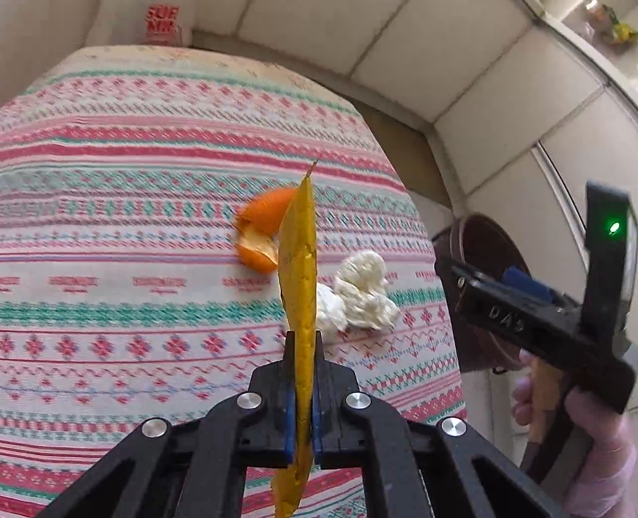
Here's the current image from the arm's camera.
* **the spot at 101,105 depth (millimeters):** 246
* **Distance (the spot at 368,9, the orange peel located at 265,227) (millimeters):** 865
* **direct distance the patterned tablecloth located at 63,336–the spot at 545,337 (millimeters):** 301
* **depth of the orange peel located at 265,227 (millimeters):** 261
